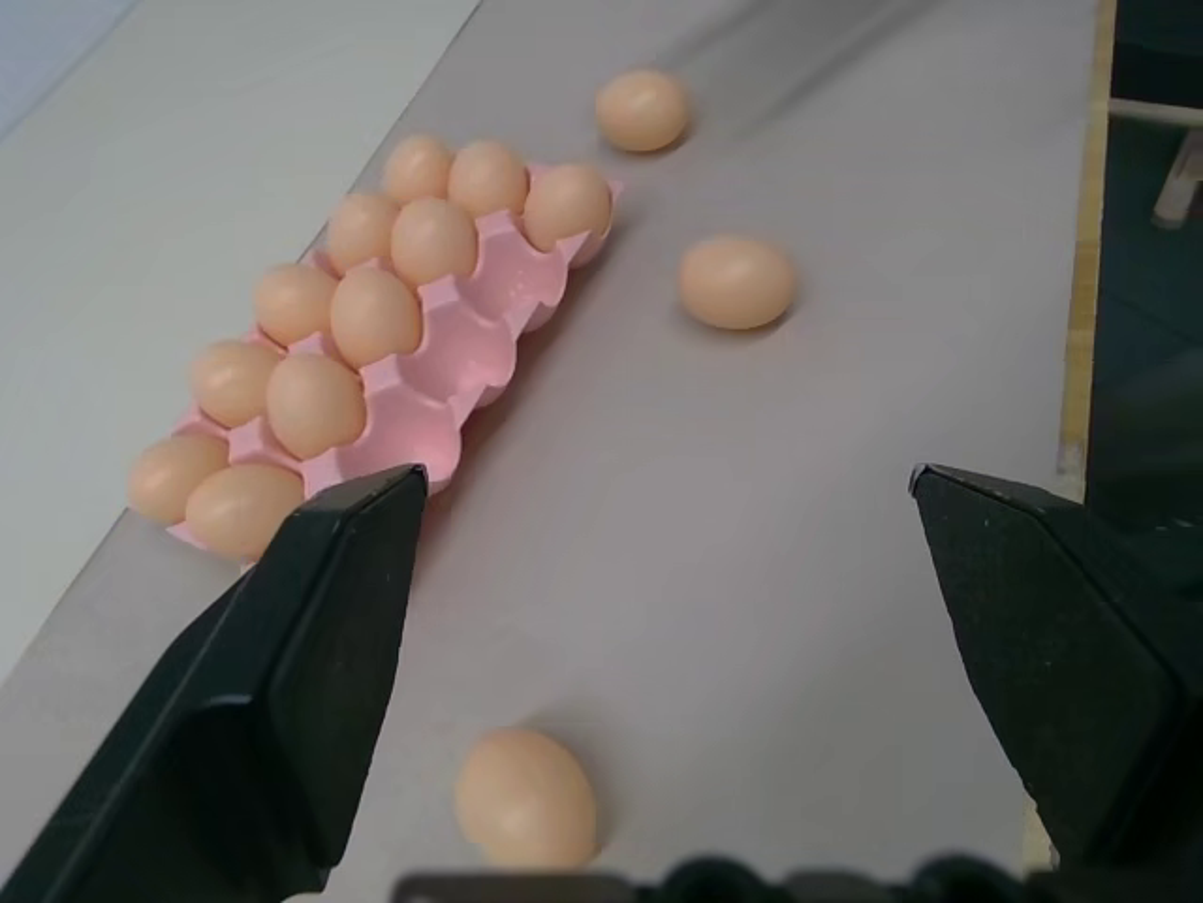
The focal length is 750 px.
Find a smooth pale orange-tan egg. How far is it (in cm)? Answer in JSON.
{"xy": [164, 475], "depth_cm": 29.3}
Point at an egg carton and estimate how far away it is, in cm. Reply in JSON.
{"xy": [420, 394], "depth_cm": 30.1}
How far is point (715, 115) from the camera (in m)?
0.382
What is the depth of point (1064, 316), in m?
0.282
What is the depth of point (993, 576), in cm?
8.4
